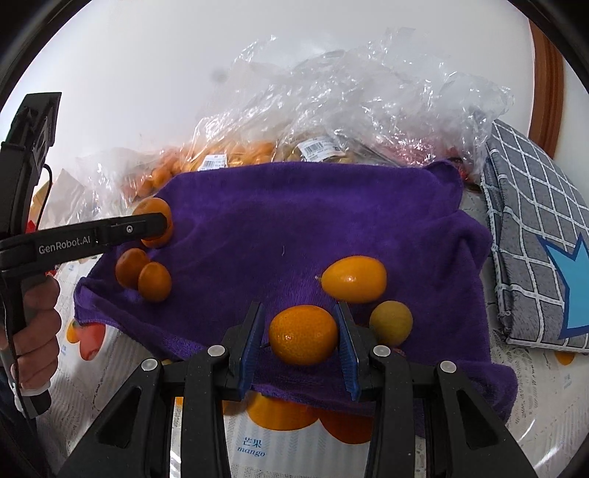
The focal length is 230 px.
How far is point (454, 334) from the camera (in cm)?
10.4
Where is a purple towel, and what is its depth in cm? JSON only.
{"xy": [258, 233], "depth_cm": 21.1}
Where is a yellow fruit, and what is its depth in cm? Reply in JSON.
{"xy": [356, 279], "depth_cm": 13.2}
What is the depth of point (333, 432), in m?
0.096
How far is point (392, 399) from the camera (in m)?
0.051
